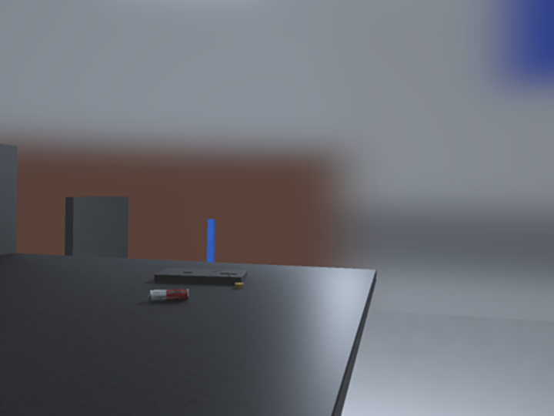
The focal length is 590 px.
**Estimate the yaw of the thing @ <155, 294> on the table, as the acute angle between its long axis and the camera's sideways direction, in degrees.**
18

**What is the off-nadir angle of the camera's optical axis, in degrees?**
89

